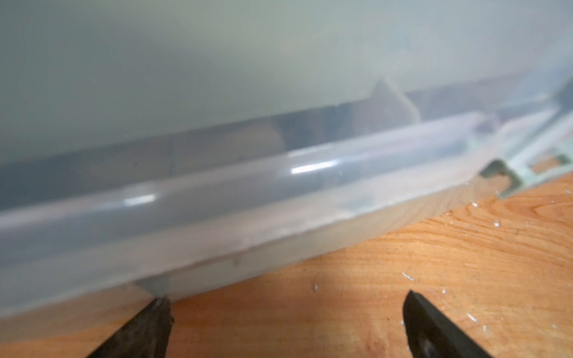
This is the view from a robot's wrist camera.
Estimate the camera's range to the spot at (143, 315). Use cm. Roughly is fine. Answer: 8
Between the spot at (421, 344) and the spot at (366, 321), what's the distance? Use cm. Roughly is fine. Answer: 5
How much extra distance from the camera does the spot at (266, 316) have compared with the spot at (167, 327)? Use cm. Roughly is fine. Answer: 3
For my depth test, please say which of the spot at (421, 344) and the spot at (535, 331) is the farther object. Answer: spot at (535, 331)
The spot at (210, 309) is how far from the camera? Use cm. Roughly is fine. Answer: 13
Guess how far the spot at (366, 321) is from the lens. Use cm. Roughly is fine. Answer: 13
